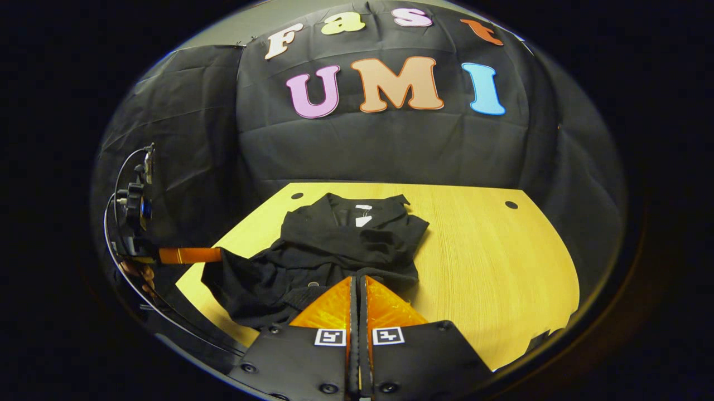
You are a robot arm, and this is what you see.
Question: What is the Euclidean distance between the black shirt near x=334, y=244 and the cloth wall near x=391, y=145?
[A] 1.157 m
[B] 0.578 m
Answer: [B]

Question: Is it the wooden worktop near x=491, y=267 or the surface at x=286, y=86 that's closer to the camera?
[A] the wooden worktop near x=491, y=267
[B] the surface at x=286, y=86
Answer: [A]

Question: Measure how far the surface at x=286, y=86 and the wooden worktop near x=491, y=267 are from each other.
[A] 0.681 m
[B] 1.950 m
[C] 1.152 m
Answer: [C]

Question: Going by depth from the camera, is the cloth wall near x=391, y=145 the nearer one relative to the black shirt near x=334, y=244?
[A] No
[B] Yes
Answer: [A]

